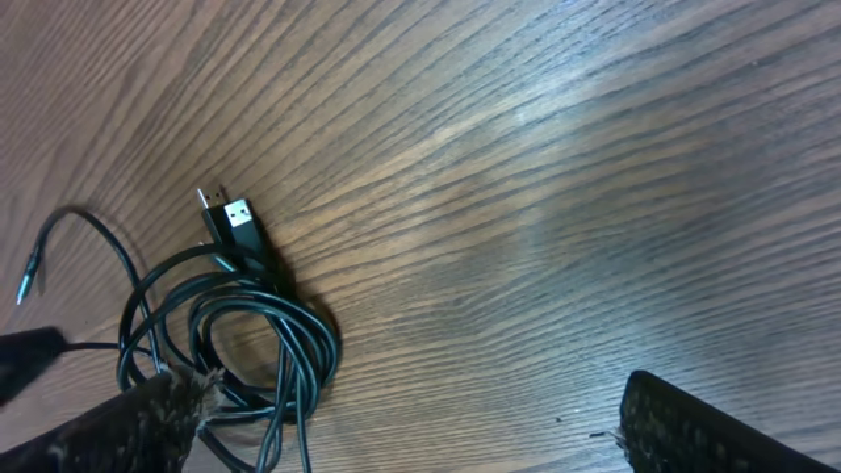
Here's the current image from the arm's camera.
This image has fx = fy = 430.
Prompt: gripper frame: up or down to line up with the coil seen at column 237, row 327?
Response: It's down in the gripper's frame.

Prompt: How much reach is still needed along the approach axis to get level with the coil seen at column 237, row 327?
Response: Approximately 14.8 centimetres.

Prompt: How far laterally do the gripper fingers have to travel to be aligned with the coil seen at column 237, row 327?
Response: 11.5 centimetres to the left, more or less.

